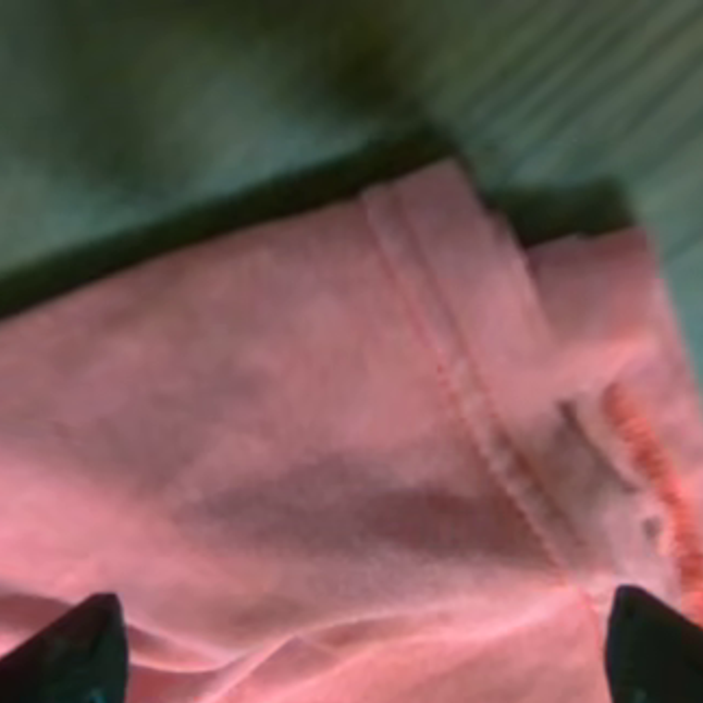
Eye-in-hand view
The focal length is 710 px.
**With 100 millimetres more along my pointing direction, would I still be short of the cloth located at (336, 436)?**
nope

